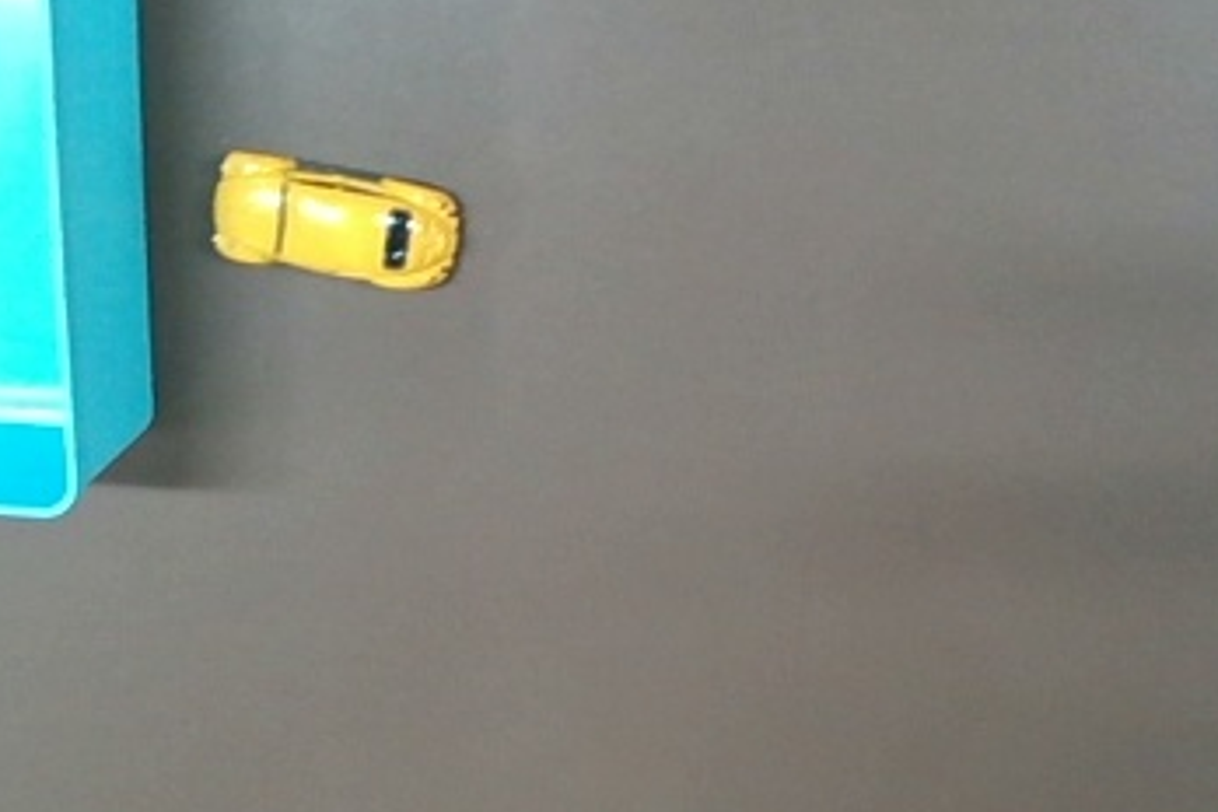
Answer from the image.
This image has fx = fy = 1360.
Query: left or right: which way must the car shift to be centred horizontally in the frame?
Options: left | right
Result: right
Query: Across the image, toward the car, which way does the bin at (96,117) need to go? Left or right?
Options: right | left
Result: right
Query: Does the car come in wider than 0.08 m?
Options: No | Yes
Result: No
